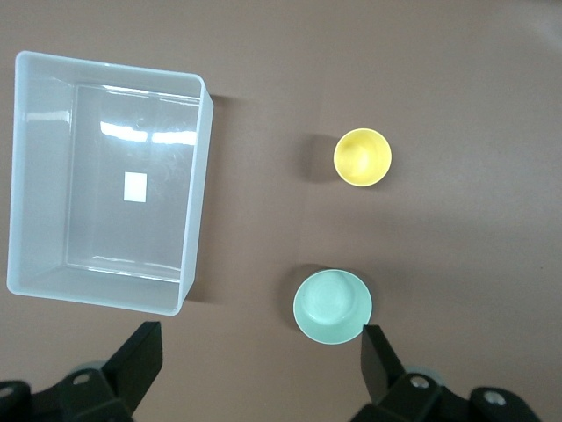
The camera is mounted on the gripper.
- Sideways and up-down adjustment to point the claw at the cup at (363, 156)? No need to be exact. Say it as you would aloud.
- Thirteen centimetres to the right and twelve centimetres up
- With respect to the gripper, is the bowl at (332, 306) located on the left or on the right?
- Right
- Looking at this photo, what's the depth of the bowl at (332, 306)? No need to be exact. Say it as you would aloud.
- Fifty-seven centimetres
